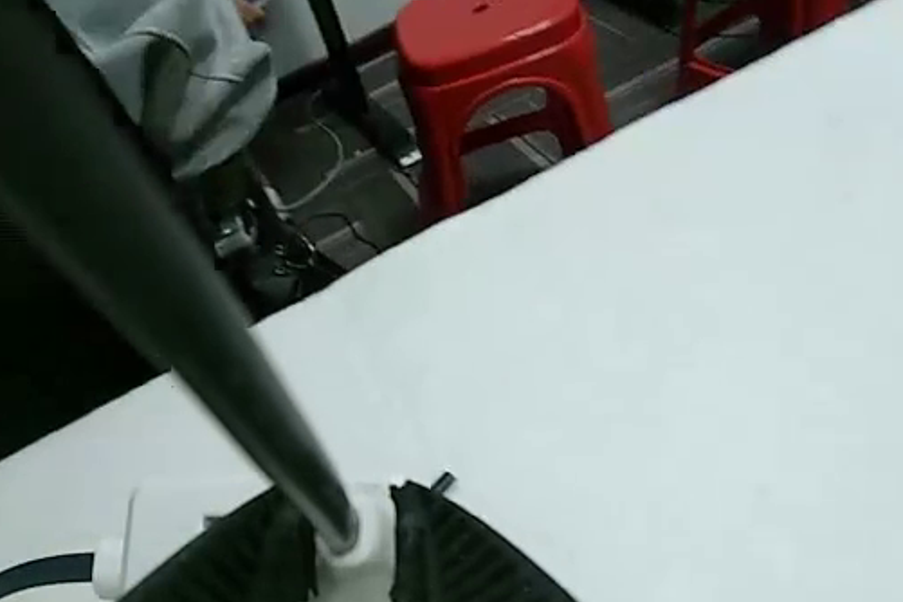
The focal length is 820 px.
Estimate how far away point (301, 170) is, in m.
1.679
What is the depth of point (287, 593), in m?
0.117
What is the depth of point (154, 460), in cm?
36.1
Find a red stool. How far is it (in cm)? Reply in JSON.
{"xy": [503, 29], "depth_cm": 104.1}
